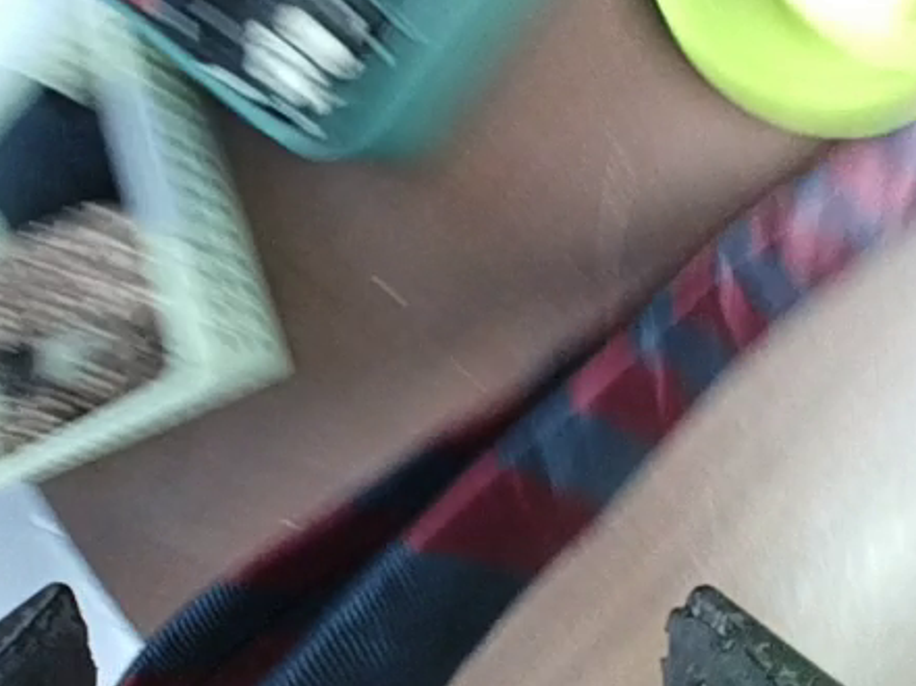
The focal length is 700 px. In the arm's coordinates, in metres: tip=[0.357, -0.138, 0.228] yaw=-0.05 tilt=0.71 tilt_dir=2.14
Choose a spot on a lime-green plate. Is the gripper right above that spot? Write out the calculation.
Lime-green plate: pixel (752, 46)
Where the gripper would land: (600, 456)
Error right in the picture ≈ 0.079 m
Error up in the picture ≈ 0.173 m
Picture right, in the arm's axes = (cos(yaw), sin(yaw)) = (cos(-0.05), sin(-0.05)) = (0.999, -0.050)
Picture up, in the arm's axes = (-sin(yaw), cos(yaw)) = (0.050, 0.999)
Move = error right * picture right + error up * picture up = 0.079 * (0.999, -0.050) + 0.173 * (0.050, 0.999) = (0.088, 0.169) m
New position = tip + move = (0.357, -0.138) + (0.088, 0.169) = (0.445, 0.031) m
Distance to move = sqrt(0.088^2 + 0.169^2) = 0.191 m
Lined up (within 0.02 m)? 0.191 >= 0.02, so no
